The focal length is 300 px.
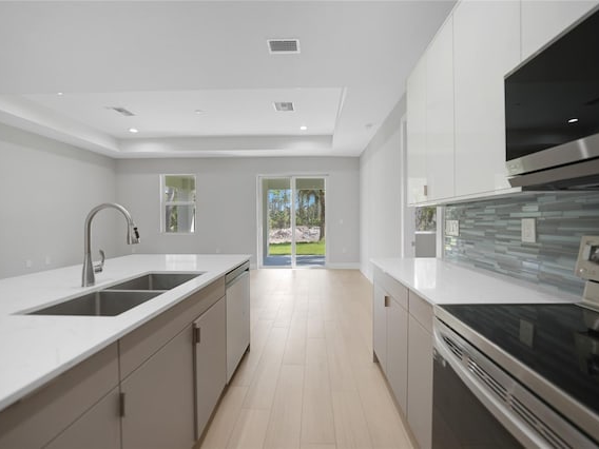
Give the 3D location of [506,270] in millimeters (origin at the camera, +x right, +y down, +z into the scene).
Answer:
(1132, 251, 1599)

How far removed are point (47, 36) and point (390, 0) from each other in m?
2.83

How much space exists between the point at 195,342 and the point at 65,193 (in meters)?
6.59

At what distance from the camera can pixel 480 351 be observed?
0.81 metres

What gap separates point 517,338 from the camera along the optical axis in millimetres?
770

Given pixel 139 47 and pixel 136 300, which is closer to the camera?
pixel 136 300

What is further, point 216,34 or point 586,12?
point 216,34

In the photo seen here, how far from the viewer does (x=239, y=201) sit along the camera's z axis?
7.49 m

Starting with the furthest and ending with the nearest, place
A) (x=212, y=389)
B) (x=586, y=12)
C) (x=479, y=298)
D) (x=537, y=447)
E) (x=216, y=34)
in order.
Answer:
(x=216, y=34) > (x=212, y=389) > (x=479, y=298) > (x=586, y=12) > (x=537, y=447)

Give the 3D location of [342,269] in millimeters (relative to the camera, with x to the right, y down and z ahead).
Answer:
(1039, 1082, 7200)

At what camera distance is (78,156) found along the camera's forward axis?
666 cm

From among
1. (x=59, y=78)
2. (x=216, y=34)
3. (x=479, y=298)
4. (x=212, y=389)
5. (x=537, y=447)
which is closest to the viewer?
(x=537, y=447)

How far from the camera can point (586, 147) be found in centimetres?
75

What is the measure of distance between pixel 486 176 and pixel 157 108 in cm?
509

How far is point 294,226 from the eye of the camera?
24.5 ft

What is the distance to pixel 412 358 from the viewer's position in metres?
1.46

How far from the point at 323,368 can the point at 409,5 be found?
2810 millimetres

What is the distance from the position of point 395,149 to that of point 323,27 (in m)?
2.06

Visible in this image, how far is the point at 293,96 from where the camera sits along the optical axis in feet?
14.4

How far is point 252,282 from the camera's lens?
5.75 m

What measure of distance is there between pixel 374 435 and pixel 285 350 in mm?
1230

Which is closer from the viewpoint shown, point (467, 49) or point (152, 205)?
point (467, 49)

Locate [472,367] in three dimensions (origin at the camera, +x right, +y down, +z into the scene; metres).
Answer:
(0.50, 0.41, 0.84)
